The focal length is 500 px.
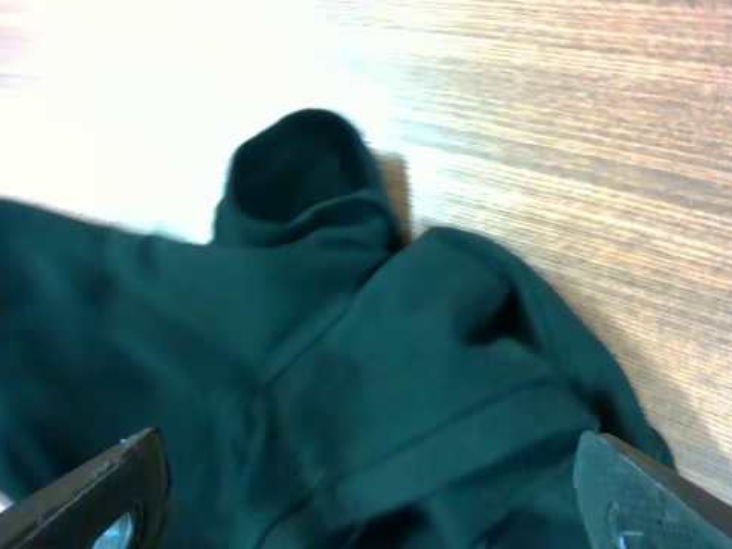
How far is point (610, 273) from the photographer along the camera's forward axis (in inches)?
8.25

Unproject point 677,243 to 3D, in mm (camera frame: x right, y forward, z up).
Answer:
(131, 202, 13)

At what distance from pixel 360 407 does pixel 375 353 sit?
0.073ft

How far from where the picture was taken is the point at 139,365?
0.252 meters

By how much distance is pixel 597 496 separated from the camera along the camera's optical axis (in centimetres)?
8.6

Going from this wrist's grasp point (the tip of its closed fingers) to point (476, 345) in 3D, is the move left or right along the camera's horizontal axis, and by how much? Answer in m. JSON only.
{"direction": "right", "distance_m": 0.039}

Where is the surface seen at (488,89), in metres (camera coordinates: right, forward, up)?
(0.063, 0.249, 0.094)

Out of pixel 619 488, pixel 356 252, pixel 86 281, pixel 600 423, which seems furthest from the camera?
pixel 86 281

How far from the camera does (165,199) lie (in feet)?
1.044

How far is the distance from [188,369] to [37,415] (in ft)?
0.299

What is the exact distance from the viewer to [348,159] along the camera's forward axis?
247 millimetres

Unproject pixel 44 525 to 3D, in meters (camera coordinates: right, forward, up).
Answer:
(-0.039, 0.060, -0.030)

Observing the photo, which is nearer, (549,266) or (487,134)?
(549,266)

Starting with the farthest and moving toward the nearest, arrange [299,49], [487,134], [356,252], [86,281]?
[299,49]
[86,281]
[487,134]
[356,252]

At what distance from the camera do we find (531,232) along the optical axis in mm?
226

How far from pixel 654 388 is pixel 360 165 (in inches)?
6.39

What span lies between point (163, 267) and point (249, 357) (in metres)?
0.069

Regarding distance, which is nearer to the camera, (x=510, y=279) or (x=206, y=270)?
(x=510, y=279)

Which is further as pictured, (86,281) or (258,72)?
(258,72)

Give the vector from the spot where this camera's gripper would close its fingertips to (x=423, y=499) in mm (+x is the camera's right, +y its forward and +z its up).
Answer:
(18, 83, -47)

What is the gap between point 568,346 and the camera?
0.611 ft

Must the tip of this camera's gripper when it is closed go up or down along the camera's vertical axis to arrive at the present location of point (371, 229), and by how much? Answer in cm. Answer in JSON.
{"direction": "up", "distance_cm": 5.5}

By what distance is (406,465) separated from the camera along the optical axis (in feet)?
0.595

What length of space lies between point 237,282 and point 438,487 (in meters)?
0.122

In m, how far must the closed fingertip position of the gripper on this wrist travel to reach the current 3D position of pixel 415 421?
0.093

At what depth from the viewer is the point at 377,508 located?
183 mm

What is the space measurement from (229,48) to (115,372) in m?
0.214
